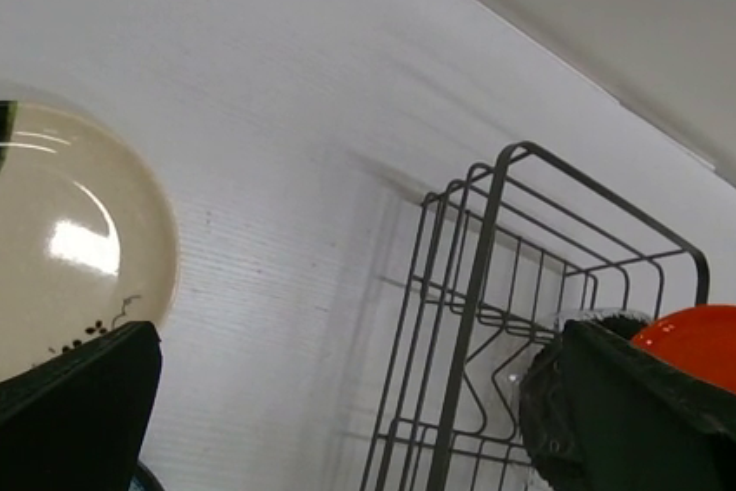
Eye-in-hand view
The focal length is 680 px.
In the approach direction, what's the distance between the fingertips and the cream plate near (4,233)?
Answer:
Around 139mm to go.
Is the cream plate further left than the gripper is? (yes/no)
Answer:
yes
